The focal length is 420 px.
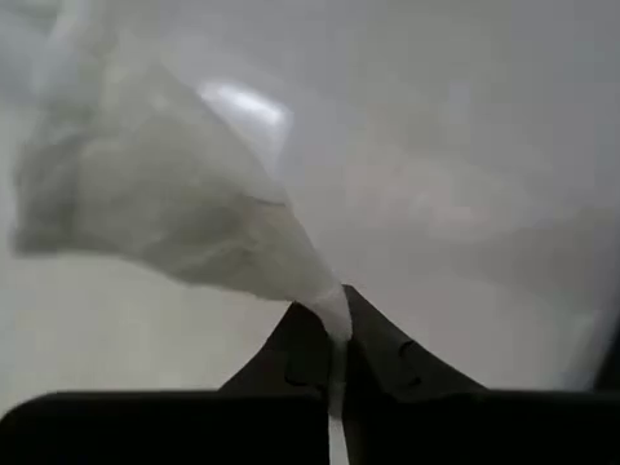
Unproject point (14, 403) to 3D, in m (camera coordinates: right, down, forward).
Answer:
(-0.179, 0.104, 0.241)

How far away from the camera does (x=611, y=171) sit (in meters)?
0.297

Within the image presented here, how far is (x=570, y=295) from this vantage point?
28.9 cm

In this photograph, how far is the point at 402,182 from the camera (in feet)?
0.894

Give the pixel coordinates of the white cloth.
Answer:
(304, 287)

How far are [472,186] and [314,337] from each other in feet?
0.773

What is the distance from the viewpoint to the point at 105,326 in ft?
0.815

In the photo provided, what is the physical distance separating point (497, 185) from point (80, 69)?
273 mm

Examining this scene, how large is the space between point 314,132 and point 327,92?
0.087ft

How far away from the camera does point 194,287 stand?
0.844ft

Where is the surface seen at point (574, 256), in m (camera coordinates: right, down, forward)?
(0.177, 0.016, 0.290)

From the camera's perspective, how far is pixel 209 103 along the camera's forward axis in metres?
0.255

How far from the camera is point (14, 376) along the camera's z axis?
0.241 meters

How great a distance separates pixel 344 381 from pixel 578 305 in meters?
0.269

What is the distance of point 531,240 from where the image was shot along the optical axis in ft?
0.935
